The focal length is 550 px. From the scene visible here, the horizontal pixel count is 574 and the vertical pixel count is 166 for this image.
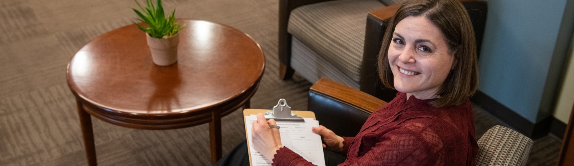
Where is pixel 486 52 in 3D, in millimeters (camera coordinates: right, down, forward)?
(912, -141, 2523)

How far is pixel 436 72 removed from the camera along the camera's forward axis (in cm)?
120

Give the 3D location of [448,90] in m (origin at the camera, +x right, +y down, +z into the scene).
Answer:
(0.36, 0.02, 1.24)

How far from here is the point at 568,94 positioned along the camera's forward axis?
7.82ft

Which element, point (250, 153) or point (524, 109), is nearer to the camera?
point (250, 153)

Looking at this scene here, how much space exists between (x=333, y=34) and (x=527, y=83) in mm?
862

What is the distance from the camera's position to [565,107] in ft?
7.91

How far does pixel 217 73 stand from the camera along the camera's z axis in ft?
6.58

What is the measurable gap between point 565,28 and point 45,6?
10.0ft

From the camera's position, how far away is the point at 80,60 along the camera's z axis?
207 cm

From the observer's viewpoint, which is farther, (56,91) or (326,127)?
(56,91)

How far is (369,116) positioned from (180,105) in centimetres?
64

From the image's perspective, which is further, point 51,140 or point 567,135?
point 51,140

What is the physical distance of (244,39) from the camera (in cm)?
225

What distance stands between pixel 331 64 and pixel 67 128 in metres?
1.21

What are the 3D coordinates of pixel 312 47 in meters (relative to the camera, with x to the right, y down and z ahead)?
(0.12, -0.16, 2.54)

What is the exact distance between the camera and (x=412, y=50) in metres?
1.21

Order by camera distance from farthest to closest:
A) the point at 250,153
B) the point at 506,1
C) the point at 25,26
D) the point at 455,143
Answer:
1. the point at 25,26
2. the point at 506,1
3. the point at 250,153
4. the point at 455,143

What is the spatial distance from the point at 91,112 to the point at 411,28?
3.83 feet

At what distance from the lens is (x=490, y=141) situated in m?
1.33

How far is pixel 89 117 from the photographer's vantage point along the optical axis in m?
2.01

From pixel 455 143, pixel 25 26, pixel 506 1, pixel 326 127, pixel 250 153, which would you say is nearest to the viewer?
pixel 455 143

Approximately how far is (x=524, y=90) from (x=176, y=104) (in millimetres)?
1528
